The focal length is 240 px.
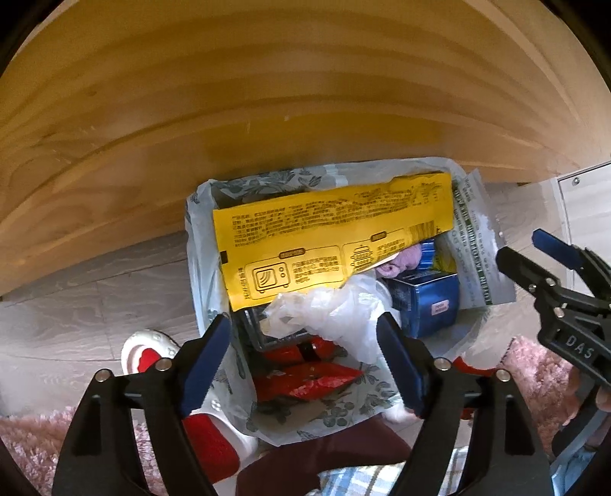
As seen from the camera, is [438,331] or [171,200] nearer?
[171,200]

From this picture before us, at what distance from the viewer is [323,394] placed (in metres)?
0.175

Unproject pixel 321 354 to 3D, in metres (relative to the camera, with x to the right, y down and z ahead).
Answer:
(0.019, 0.095, 0.214)

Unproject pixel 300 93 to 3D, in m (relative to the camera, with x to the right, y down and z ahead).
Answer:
(-0.001, -0.068, 0.081)

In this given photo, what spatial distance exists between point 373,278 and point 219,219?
0.126 m

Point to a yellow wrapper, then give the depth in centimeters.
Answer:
(328, 232), 16.8 centimeters

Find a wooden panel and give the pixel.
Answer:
(267, 76)

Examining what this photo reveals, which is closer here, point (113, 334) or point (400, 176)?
point (400, 176)

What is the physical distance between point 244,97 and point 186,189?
0.281 ft

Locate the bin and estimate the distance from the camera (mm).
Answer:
[199,244], 138 mm

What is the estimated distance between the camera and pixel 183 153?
0.332 ft

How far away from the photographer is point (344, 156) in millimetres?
153

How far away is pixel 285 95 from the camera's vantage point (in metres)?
0.082

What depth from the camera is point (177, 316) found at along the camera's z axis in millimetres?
298

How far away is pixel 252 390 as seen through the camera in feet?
0.526

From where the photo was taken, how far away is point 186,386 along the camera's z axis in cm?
6.5

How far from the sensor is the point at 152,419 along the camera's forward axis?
0.045 metres

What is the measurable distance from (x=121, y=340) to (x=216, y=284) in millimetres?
301

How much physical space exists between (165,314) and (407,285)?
317mm

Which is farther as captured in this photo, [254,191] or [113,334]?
[113,334]
